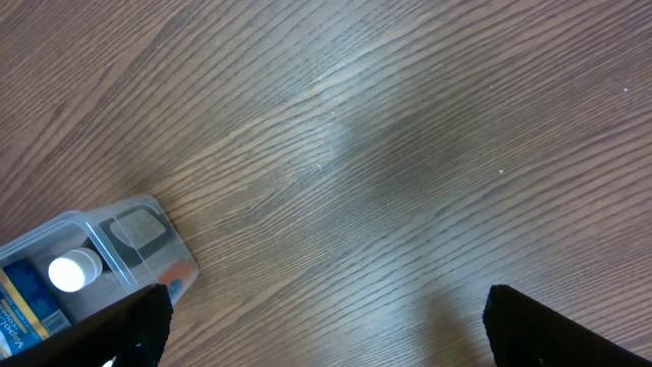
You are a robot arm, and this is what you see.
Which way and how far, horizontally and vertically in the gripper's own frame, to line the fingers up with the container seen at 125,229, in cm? Left by 18.0 centimetres and down by 9.2 centimetres
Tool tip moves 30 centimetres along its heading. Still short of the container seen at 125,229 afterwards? No
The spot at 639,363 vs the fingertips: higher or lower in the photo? Lower
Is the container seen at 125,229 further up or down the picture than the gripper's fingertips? Up
